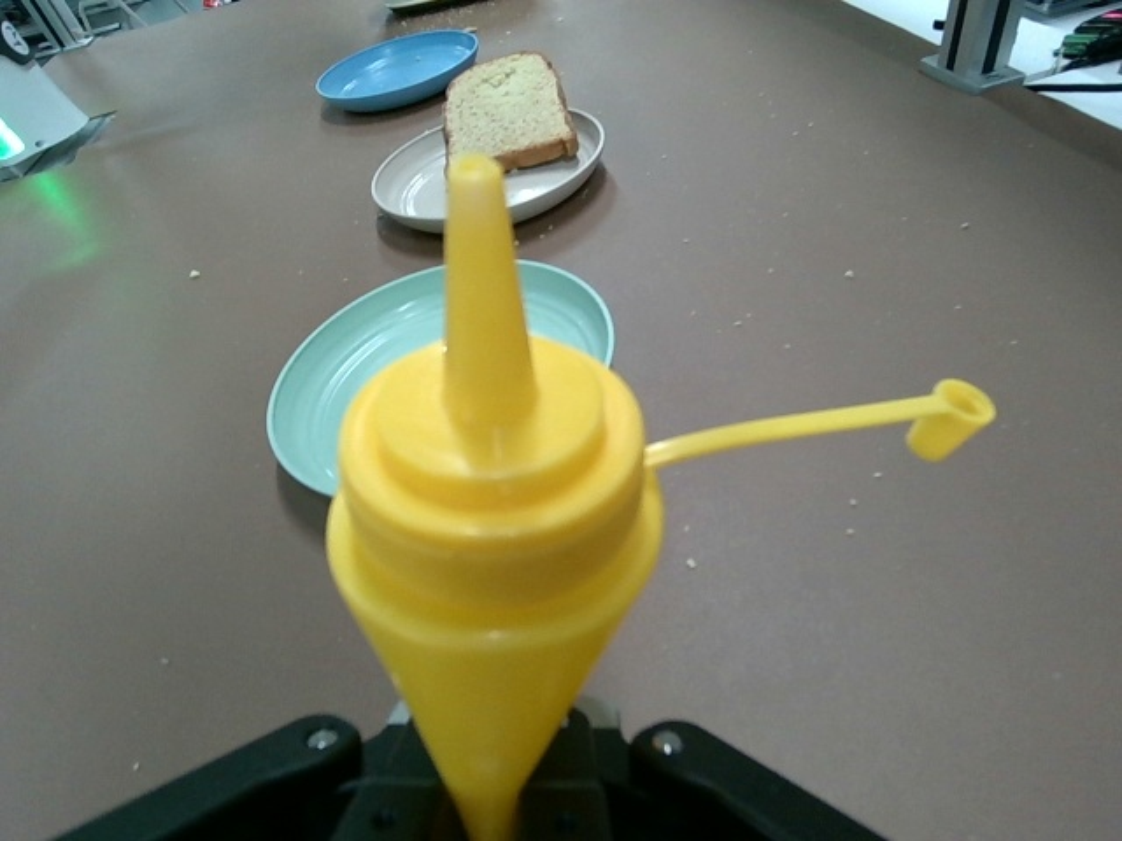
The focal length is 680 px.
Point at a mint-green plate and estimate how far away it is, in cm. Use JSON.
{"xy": [395, 319], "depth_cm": 44.5}
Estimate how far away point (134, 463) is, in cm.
41.1
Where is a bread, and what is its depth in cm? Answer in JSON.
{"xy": [504, 109], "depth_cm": 59.0}
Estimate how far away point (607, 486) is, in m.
0.081
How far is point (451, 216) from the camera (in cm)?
7.7
